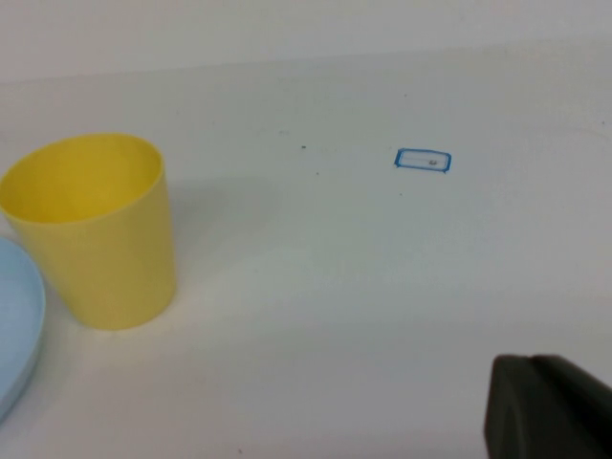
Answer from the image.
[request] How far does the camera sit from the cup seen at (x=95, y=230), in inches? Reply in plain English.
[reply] The depth is 10.5 in.
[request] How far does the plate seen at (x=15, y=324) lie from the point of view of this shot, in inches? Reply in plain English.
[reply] Close to 13.0 in.
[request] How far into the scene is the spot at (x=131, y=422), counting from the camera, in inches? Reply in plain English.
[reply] Somewhere near 11.1 in.
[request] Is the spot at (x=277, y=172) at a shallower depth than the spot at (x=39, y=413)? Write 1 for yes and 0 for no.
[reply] 0
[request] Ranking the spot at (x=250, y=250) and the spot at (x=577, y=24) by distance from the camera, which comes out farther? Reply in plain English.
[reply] The spot at (x=577, y=24) lies farther out.
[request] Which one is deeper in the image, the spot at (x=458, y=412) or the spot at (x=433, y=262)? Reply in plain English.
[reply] the spot at (x=433, y=262)
